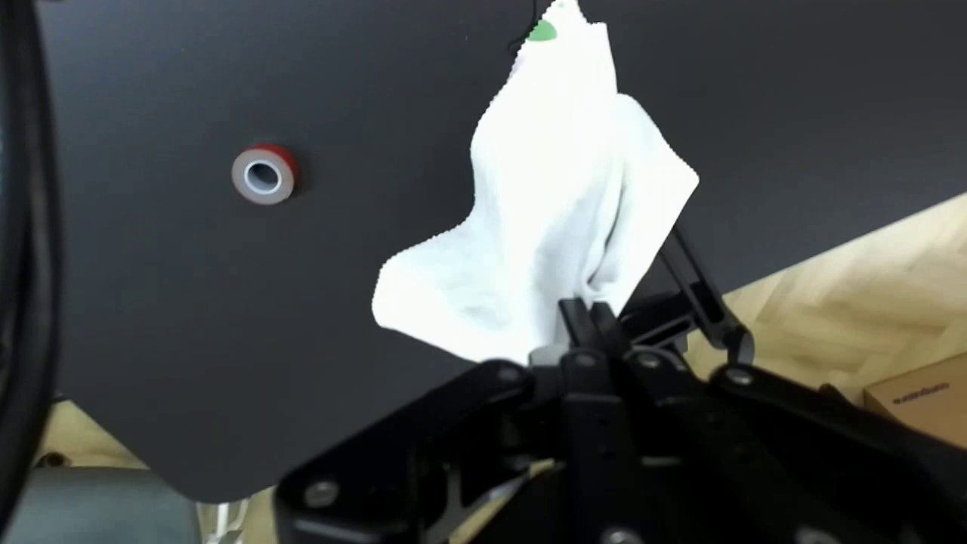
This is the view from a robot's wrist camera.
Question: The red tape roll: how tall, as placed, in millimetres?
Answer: I'd say 26 millimeters.

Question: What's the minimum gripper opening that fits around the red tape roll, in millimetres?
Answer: About 56 millimeters, judging by the image.

